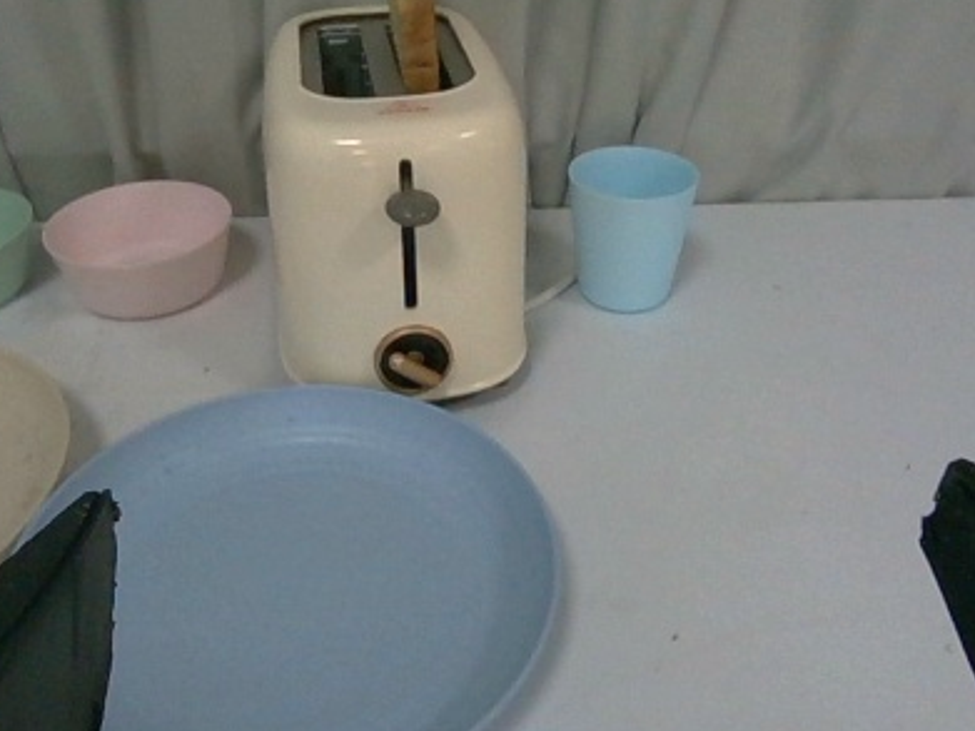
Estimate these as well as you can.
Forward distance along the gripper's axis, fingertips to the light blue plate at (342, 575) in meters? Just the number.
0.233
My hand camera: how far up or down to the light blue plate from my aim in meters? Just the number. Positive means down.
0.261
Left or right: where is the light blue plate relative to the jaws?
left
